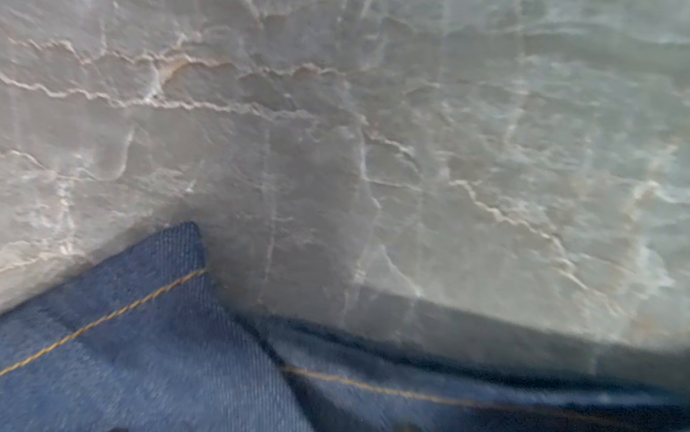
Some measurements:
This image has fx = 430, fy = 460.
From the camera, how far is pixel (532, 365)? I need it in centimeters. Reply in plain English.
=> The range from the camera to pixel (532, 365) is 13.4 cm.
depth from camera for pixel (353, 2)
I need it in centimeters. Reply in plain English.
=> Pixel (353, 2) is at a depth of 10.4 cm.
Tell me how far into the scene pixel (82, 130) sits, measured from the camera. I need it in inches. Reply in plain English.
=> Pixel (82, 130) lies at roughly 3.8 in from the camera.
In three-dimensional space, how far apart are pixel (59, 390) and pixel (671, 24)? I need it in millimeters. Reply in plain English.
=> A string stretched from pixel (59, 390) to pixel (671, 24) would measure 175 mm.
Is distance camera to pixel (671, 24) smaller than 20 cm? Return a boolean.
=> True
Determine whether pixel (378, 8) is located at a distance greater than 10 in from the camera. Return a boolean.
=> False
